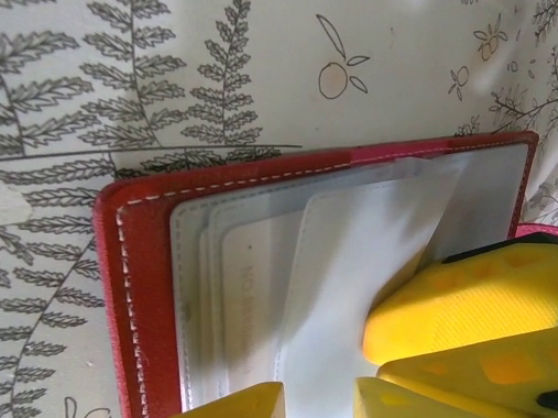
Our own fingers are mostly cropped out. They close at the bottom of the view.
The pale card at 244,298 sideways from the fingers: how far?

0.7 in to the left

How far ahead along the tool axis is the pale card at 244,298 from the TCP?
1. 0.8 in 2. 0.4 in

2

